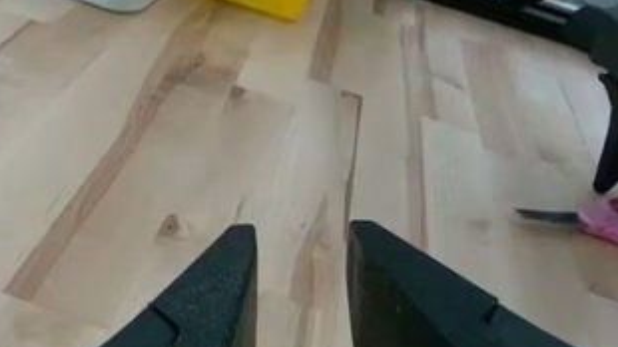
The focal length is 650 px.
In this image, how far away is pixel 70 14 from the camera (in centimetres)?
44.1

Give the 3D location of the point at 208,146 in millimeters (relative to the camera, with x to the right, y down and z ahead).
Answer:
(-58, -15, 364)

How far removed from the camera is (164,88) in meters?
0.400

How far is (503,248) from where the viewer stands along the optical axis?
37.2 centimetres

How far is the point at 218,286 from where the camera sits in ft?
0.264

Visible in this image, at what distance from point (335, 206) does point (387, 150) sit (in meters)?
0.081

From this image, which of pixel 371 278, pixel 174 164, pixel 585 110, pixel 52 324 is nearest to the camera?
pixel 371 278

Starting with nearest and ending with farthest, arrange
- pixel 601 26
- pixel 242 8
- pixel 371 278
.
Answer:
1. pixel 371 278
2. pixel 601 26
3. pixel 242 8

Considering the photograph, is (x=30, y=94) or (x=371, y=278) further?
(x=30, y=94)

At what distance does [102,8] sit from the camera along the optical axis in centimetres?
46.3

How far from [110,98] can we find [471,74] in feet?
1.062

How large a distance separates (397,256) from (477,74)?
19.91 inches

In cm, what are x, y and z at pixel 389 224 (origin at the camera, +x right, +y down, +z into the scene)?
(4.2, 2.7, 35.9)

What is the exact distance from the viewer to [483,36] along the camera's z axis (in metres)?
0.663

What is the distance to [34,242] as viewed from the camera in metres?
0.269

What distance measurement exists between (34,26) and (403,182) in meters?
0.262

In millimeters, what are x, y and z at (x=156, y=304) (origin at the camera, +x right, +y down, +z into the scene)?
(-18, 15, 75)

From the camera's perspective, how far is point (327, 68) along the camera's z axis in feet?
1.623

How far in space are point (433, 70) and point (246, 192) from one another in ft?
0.882

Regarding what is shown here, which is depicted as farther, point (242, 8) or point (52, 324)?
point (242, 8)

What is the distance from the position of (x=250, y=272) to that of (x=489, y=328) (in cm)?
3.1

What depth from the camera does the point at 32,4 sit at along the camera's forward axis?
0.436 meters

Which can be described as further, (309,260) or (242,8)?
(242,8)
